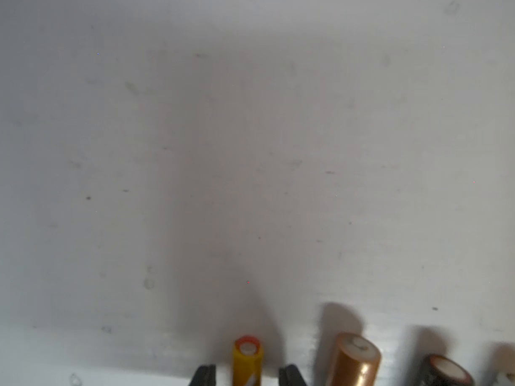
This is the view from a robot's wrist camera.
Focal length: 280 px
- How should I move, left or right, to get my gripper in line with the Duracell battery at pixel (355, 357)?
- right
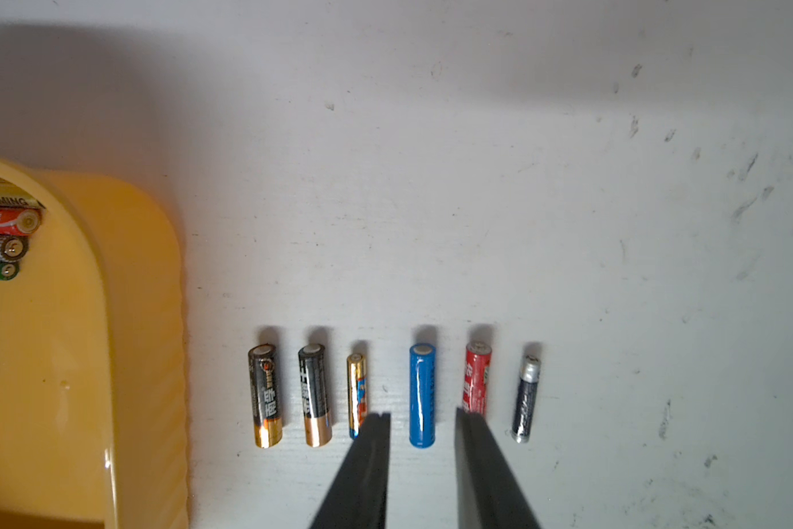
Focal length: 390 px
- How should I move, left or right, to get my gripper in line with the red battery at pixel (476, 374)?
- right
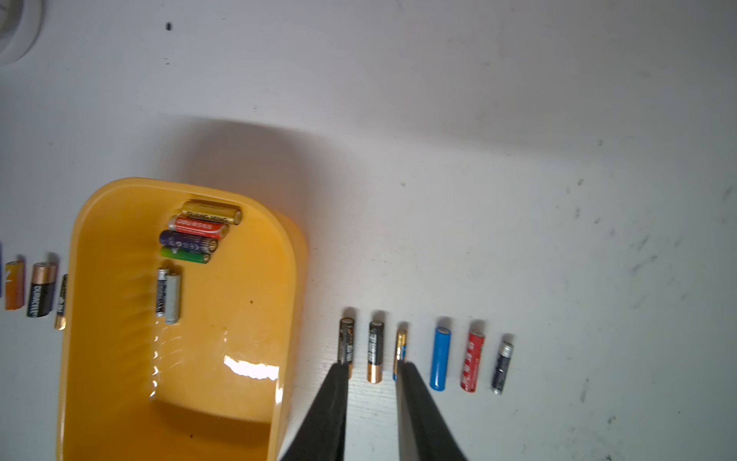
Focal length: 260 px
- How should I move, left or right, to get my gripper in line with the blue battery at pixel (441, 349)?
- right
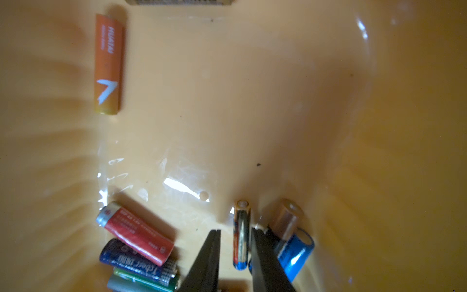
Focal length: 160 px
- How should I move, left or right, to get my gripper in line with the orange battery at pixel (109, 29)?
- left
